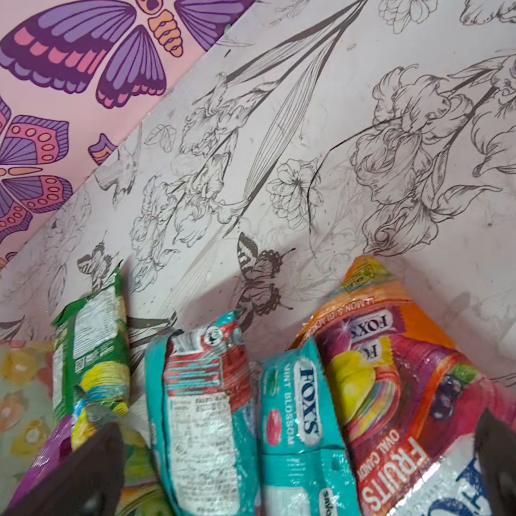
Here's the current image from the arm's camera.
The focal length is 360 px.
The green packet seen at (310, 486) sits 19.1 cm from the camera.
Aligning the fingers with the green packet seen at (310, 486), as seen in the wrist camera, takes a vertical move of 10.9 cm down.
